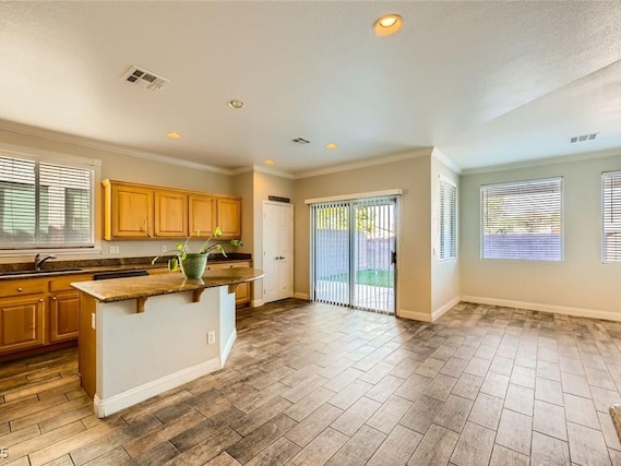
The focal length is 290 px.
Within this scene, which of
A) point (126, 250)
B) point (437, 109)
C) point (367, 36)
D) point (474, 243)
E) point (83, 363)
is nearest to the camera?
point (367, 36)

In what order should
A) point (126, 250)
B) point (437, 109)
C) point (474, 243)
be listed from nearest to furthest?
1. point (437, 109)
2. point (126, 250)
3. point (474, 243)

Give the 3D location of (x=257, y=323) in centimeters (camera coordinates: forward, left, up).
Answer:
(439, 84, -140)

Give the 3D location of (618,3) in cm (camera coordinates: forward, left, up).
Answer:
(177, -178, 133)

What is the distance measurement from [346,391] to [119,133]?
163 inches

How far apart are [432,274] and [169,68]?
4.39 metres

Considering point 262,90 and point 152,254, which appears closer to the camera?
point 262,90

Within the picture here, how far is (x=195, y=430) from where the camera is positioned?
2.00 m

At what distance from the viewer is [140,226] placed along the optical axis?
4.28 meters

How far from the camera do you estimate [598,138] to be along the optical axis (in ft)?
14.1

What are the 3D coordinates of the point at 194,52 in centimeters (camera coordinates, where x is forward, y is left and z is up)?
(211, 87, 135)

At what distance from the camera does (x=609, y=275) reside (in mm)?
4901

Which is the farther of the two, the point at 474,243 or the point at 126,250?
the point at 474,243

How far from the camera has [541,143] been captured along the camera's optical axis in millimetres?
4531

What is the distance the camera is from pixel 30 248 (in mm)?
3515

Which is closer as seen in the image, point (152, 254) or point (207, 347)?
point (207, 347)

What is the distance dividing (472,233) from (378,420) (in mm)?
4978

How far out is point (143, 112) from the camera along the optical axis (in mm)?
3116

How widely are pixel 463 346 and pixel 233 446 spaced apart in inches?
118

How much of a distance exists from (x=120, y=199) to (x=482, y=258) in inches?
259

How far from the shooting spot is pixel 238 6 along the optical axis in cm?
169

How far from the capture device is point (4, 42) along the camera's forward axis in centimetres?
190

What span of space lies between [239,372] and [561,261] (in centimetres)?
569
